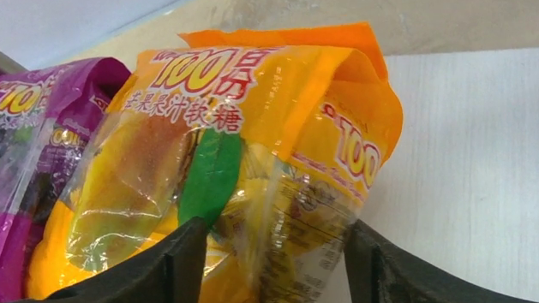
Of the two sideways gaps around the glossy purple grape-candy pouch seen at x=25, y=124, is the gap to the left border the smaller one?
Yes.
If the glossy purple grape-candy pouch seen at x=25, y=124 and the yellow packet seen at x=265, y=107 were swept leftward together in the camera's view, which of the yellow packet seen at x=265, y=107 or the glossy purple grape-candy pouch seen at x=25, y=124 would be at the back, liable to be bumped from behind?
The yellow packet.
